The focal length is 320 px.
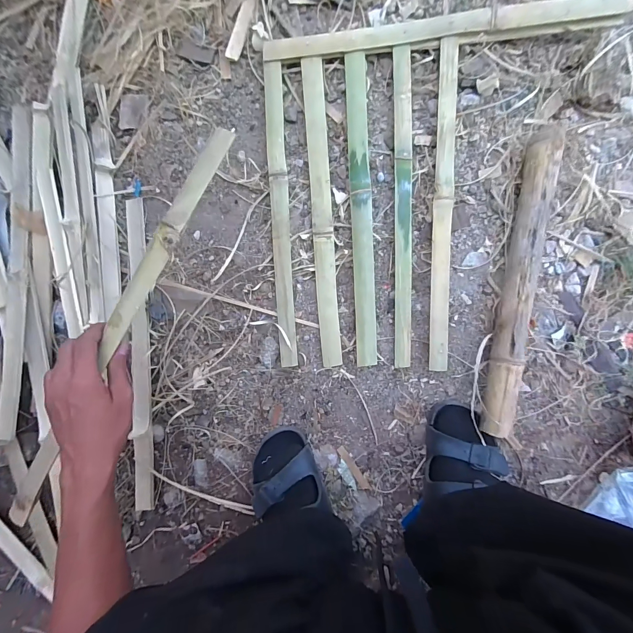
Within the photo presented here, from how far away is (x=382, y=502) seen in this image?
1.690ft

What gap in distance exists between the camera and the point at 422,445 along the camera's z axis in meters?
0.511

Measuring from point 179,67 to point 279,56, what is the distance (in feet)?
0.538

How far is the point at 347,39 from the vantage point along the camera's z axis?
485 mm

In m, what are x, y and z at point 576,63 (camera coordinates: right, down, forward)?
(0.359, -0.350, 0.473)

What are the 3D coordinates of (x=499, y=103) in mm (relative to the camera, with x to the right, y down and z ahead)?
(263, -307, 488)

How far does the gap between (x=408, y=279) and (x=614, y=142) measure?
1.155ft

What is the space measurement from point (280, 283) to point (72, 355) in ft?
0.931

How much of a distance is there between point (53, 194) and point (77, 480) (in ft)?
1.395

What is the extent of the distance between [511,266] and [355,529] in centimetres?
45.9

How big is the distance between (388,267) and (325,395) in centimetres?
22.6

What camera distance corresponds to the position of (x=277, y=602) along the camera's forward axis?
0.267 m

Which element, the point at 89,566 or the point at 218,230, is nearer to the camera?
the point at 89,566

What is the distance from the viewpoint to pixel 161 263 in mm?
342

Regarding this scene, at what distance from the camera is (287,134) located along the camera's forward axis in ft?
1.703

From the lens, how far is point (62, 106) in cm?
46.5

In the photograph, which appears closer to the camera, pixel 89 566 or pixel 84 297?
pixel 89 566

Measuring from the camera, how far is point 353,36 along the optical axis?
48.4cm

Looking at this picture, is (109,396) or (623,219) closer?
(109,396)

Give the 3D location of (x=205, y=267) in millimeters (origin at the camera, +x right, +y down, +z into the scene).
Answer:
(-184, -79, 528)

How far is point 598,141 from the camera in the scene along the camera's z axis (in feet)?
1.620
